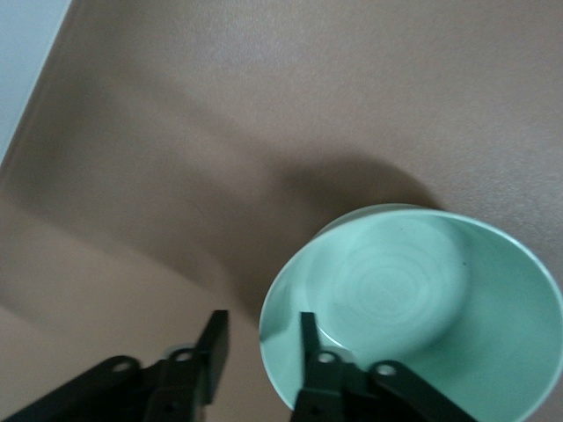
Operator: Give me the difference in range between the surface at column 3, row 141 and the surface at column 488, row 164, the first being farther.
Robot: Approx. 0.026 m.
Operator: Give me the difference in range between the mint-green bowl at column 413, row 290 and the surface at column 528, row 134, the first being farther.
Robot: Approx. 0.029 m.
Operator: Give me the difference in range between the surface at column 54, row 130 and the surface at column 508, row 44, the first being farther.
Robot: Approx. 0.035 m.
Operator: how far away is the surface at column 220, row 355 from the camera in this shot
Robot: Approx. 0.148 m.
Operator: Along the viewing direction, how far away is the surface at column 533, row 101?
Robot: Approx. 0.140 m.
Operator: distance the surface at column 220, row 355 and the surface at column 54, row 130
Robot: Approx. 0.138 m.
